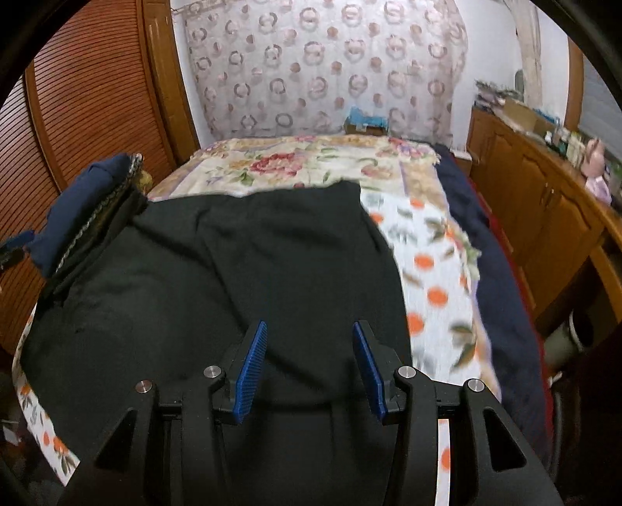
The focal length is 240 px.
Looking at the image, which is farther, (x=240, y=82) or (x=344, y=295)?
(x=240, y=82)

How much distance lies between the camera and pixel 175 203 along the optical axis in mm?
308

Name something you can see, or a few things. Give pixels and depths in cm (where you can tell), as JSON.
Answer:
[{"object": "orange-dotted sheet", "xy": [439, 296], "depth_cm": 18.6}, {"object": "wooden wardrobe", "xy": [86, 109]}, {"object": "floral blanket", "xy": [296, 164], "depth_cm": 95.0}]

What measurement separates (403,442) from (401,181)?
89.5cm

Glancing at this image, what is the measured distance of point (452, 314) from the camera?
17.3cm

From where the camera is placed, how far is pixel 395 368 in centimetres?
8.2

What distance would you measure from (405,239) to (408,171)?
0.773m

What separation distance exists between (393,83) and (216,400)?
6.487 feet

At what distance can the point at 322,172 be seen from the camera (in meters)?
0.879

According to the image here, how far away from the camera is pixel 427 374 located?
0.146 meters

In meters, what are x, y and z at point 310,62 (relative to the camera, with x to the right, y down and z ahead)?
(0.014, -1.513, 1.321)

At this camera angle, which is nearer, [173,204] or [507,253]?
[173,204]

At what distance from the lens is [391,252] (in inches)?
8.14

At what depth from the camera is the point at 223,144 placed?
4.051ft

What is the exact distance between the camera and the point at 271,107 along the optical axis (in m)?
1.639

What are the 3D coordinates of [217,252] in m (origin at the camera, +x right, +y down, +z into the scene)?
(-0.087, -0.015, 0.222)

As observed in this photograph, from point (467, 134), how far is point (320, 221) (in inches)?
79.24

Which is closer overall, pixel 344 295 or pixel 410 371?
pixel 410 371
